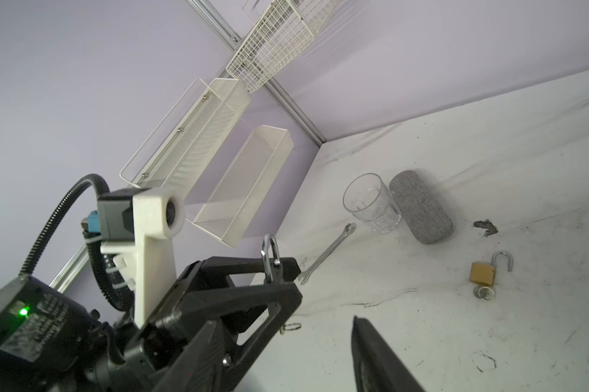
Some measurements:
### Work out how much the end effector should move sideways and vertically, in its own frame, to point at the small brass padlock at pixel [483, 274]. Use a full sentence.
In the end effector's frame, pointing the fingers straight at the small brass padlock at pixel [483, 274] calls for a shift of 26.6 cm right and 14.7 cm down.

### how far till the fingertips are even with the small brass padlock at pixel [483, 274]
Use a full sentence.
Along where the gripper points, the separation between its tips and the small brass padlock at pixel [483, 274] is 17.7 cm.

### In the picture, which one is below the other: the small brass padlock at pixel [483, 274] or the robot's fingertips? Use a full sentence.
The robot's fingertips appear below the small brass padlock at pixel [483, 274] in the picture.

